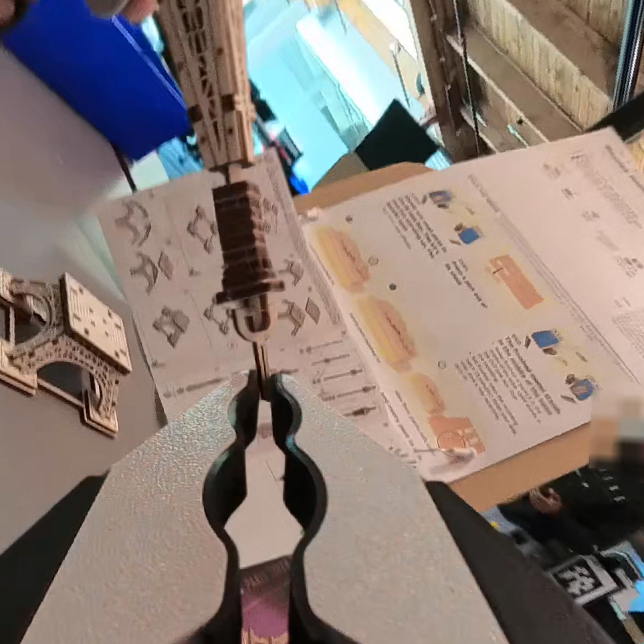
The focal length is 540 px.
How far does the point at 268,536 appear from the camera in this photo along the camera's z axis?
1.026 feet

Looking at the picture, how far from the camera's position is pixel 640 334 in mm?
509

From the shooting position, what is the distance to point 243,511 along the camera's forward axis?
0.328 meters

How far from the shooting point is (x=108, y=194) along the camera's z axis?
1.915 ft

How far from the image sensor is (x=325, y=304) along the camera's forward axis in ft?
1.515

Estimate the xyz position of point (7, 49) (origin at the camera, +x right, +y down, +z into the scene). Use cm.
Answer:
(-32.5, -26.7, 58.1)

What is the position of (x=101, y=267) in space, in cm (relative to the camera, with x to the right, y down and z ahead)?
(-18.7, -4.1, 45.0)

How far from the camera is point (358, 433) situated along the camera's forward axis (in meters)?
0.105

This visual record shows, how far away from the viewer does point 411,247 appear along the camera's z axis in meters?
0.535

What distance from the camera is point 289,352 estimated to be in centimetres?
43.1

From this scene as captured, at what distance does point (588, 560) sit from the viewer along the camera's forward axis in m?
2.353
